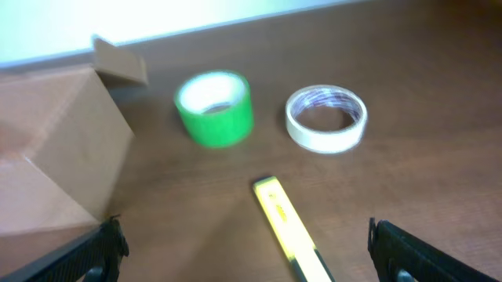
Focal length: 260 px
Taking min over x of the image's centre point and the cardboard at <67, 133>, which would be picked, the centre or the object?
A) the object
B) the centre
A
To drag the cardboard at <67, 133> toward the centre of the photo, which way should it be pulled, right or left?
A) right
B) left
A
